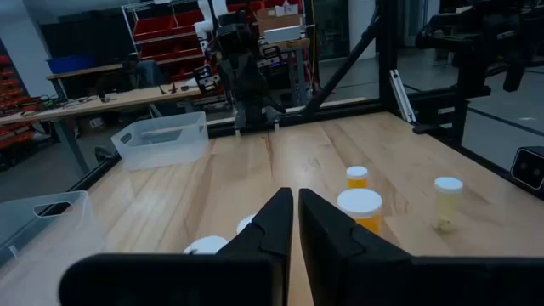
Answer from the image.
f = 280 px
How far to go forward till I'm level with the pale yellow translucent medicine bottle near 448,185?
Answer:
Close to 17.5 cm.
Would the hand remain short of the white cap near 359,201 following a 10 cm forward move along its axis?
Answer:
yes
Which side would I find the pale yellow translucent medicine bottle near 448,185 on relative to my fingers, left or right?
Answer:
Pretty sure it's right.
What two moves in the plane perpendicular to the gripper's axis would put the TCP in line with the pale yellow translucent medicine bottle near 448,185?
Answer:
It's 18.1 cm right and 7.8 cm down.
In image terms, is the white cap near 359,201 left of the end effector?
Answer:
no
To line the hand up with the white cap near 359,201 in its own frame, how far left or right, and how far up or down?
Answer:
Move 8.0 cm right and 8.9 cm down.
